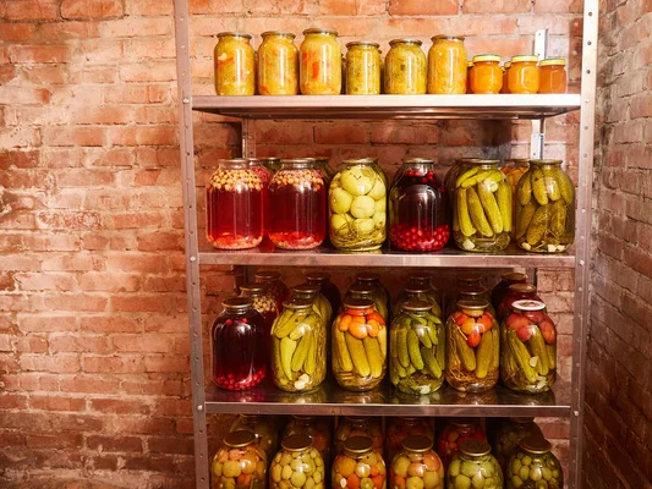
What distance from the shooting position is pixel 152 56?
218 cm

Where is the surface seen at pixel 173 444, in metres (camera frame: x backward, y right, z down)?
(-2.39, -0.54, 0.71)

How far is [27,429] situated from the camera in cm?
243

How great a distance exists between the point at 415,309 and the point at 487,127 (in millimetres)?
748

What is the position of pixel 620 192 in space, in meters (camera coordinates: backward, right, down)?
(-2.03, 0.90, -0.16)

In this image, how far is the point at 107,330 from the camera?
2344 millimetres

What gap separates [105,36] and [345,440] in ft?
4.83

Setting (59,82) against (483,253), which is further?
(59,82)

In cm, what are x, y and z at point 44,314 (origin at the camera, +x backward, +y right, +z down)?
(-236, -98, 24)

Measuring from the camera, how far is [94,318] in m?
2.34

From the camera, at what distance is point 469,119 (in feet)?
6.93

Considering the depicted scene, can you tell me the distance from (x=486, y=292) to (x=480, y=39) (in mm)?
804

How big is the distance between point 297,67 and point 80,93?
2.99 ft

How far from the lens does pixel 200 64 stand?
2.16 meters

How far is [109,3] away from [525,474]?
1.88 metres

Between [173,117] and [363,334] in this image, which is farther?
[173,117]

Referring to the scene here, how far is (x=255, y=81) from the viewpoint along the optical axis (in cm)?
170

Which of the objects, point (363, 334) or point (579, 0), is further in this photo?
point (579, 0)

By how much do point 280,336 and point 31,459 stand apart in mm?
1308

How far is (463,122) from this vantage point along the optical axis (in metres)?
2.14

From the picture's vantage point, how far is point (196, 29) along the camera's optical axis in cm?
215
